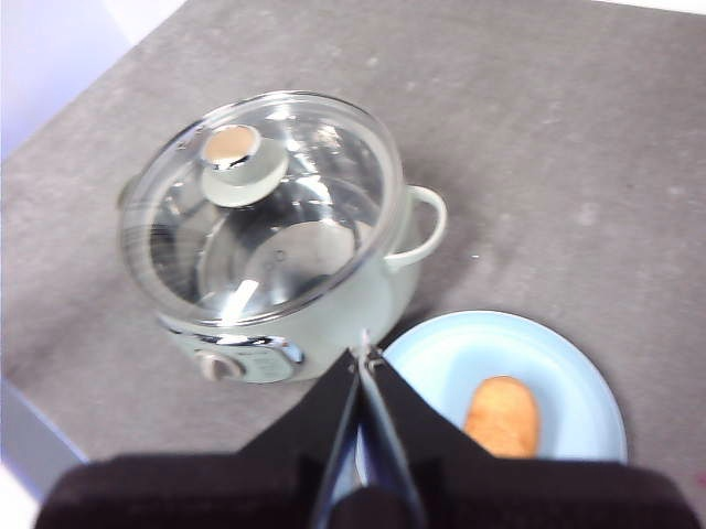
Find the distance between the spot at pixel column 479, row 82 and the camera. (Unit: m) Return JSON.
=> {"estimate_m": 0.62}
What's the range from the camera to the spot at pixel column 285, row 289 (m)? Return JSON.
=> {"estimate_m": 0.50}
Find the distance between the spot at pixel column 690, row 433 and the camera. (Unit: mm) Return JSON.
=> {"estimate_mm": 375}
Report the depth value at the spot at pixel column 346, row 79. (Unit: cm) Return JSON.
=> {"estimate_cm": 68}
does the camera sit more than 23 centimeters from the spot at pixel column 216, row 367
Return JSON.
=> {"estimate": true}
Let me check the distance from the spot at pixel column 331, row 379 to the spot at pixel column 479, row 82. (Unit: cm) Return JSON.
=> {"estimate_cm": 59}
